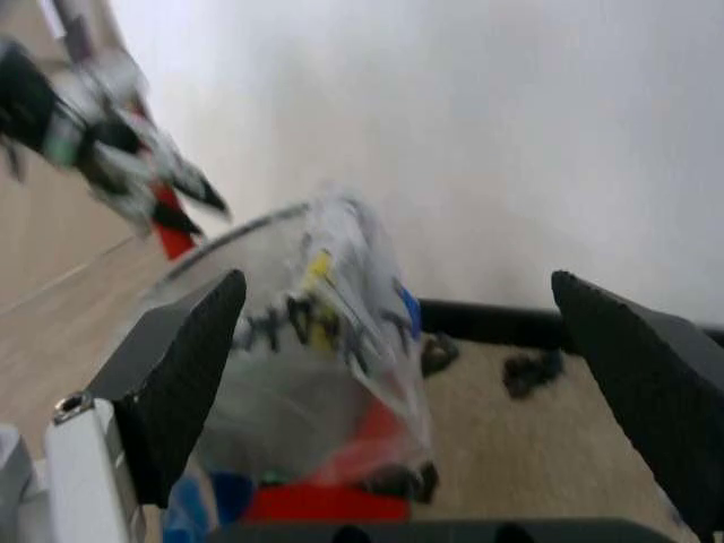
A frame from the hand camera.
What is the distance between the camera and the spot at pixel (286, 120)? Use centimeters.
about 67 centimeters
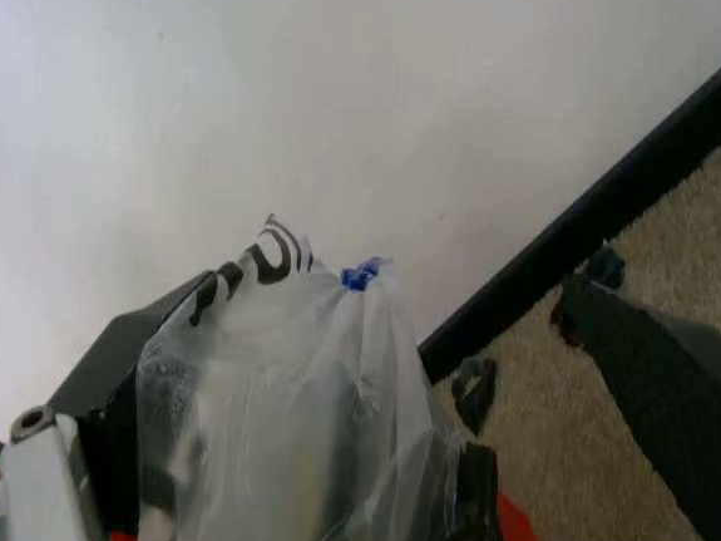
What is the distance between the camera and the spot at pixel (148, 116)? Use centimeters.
about 41 centimeters
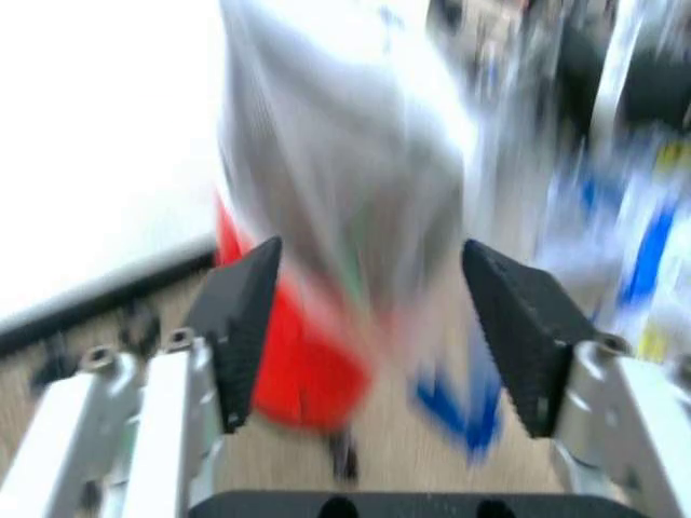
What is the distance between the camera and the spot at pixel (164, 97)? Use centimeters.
about 43 centimeters
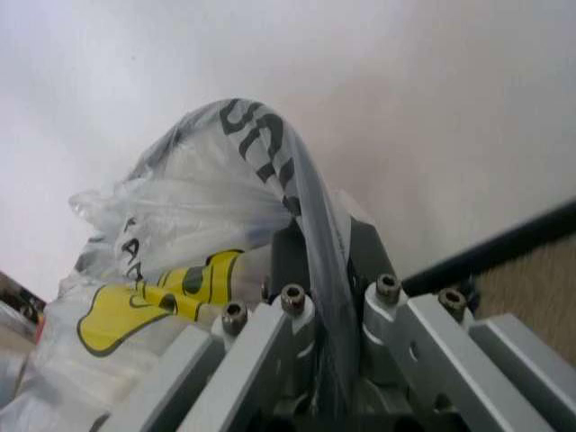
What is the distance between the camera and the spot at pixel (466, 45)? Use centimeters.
about 33 centimeters
